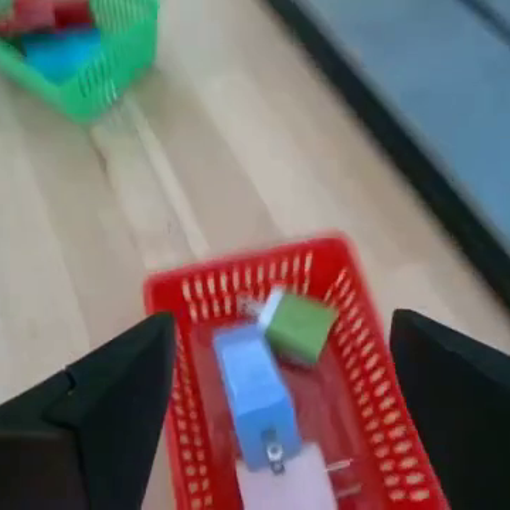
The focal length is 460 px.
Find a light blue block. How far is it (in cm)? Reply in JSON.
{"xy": [262, 408], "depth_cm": 20.4}
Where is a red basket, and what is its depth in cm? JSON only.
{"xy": [350, 404], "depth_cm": 26.4}
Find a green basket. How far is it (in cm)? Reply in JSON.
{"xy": [82, 97], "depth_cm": 34.0}
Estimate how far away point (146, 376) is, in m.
0.083
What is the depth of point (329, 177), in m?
0.339
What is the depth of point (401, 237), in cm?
31.7
